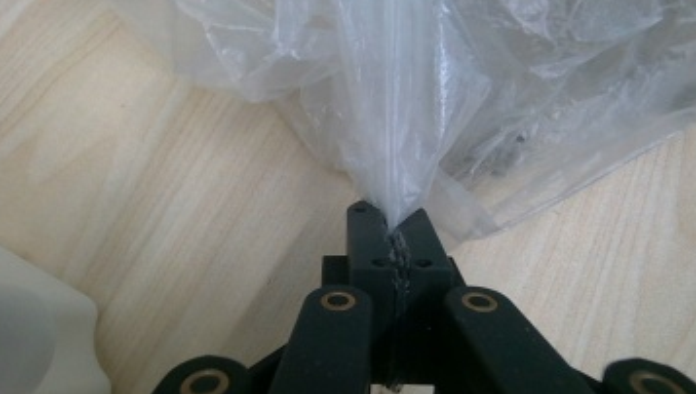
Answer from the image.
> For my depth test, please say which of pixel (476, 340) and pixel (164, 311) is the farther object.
pixel (164, 311)
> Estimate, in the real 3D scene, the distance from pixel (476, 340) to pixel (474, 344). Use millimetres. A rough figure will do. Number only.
1
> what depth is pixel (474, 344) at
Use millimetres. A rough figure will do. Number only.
60
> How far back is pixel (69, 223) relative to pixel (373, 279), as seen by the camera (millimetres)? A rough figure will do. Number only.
49
